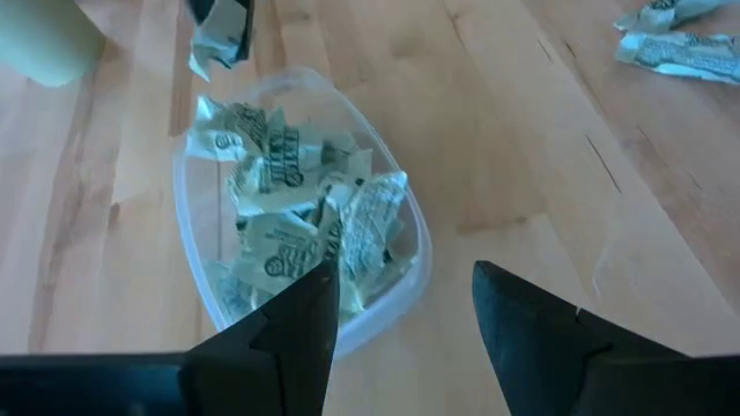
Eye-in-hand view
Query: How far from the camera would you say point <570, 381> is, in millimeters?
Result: 62
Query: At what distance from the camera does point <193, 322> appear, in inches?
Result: 7.9
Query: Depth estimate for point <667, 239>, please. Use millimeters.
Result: 158
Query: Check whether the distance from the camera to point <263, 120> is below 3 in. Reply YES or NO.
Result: NO
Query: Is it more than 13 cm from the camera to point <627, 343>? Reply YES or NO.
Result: NO
